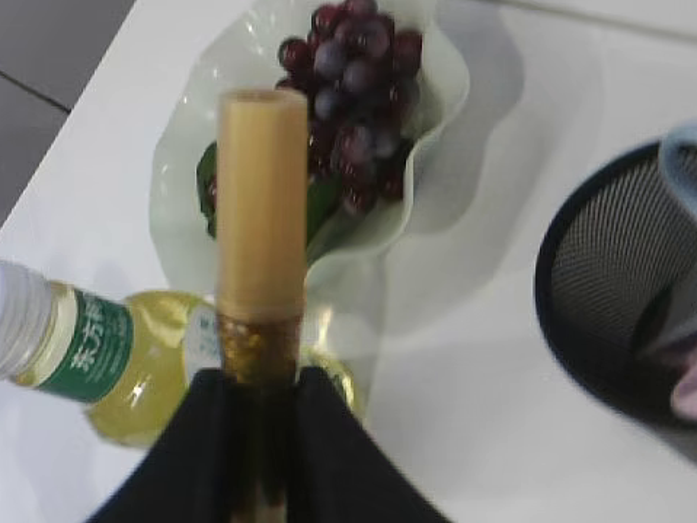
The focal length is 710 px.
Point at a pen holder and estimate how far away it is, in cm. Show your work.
Pixel: (620, 241)
Endpoints: (603, 168), (638, 419)
Span in the image = √((638 − 603)² + (419 − 168)²) = 253 px
Actual span ≈ 7.6 cm
Depth = focal length × actual span / span in the image = 710 × 7.6 / 253 = 21.3 cm
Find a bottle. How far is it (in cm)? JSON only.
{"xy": [125, 360], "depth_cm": 27.7}
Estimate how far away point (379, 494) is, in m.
0.08
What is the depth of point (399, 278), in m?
0.39
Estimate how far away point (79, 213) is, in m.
0.64
